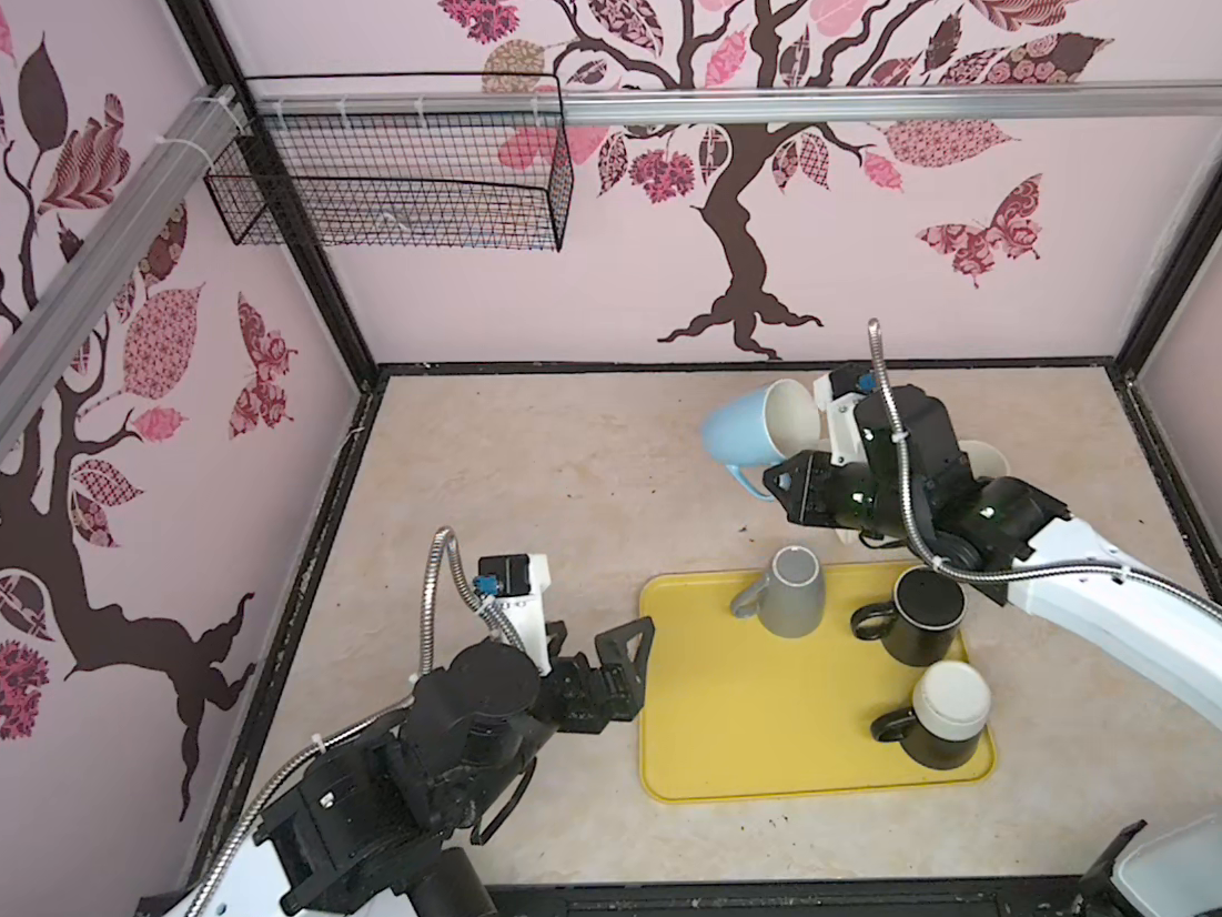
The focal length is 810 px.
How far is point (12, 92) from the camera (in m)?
0.650
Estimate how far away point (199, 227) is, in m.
0.859
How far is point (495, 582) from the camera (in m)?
0.587
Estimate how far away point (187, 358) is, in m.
0.858
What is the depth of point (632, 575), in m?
1.010
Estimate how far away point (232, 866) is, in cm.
46.6
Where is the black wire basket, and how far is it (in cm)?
(374, 151), 96.1 cm
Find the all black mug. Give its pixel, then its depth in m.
(920, 624), 0.857 m
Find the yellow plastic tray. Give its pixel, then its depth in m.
(731, 704), 0.913 m
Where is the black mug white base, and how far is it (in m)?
(950, 708), 0.792 m
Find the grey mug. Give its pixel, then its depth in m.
(787, 600), 0.925 m
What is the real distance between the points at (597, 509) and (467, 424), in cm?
23.7
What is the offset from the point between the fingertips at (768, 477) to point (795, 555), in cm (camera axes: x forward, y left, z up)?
10.8, -3.7, -9.2
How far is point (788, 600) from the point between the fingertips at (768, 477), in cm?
19.9
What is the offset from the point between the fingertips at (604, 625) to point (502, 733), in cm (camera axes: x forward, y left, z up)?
-20.9, 3.3, -1.8
